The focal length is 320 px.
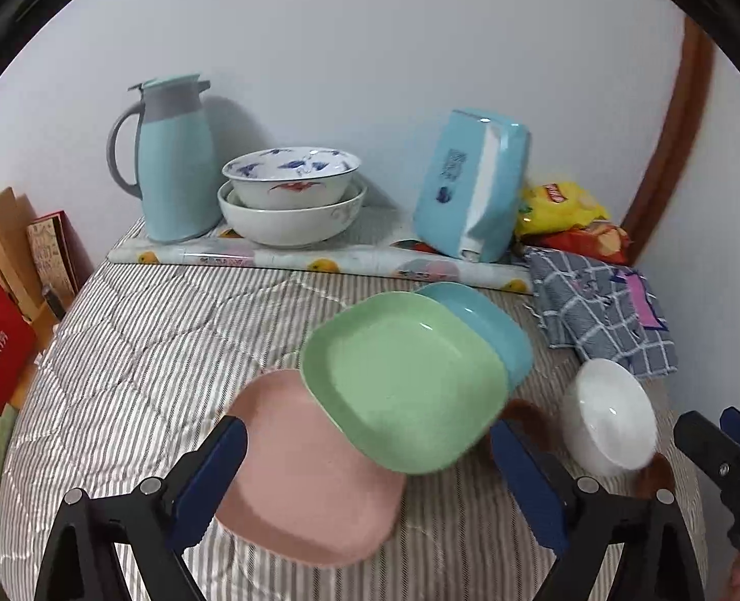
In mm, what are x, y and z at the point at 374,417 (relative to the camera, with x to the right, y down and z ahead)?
(3, 87, 222)

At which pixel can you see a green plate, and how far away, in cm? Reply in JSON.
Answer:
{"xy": [405, 381], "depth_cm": 24.7}

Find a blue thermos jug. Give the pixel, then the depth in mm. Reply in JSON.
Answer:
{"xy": [175, 161], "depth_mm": 323}

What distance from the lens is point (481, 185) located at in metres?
0.333

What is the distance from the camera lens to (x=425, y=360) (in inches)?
10.19

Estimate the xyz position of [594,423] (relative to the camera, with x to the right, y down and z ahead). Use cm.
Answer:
(23.3, 12.0, 24.5)

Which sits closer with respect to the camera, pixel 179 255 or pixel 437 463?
pixel 437 463

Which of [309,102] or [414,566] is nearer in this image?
[414,566]

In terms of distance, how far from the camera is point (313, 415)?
0.241 m

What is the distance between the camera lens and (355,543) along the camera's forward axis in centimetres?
16.6

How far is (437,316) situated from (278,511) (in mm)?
206

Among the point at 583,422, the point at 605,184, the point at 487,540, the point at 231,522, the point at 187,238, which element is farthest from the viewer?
the point at 605,184

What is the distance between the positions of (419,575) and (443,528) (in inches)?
1.70

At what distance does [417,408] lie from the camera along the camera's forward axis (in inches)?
9.02

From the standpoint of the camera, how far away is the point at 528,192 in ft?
1.499

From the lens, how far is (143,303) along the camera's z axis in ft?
1.014

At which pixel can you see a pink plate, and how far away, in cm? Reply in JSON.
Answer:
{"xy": [303, 483], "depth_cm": 20.2}

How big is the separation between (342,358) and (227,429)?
16.1cm

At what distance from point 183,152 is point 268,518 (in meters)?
0.416

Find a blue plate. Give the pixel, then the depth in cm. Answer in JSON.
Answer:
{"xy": [482, 319], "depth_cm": 33.3}

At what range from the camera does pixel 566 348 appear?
1.109ft
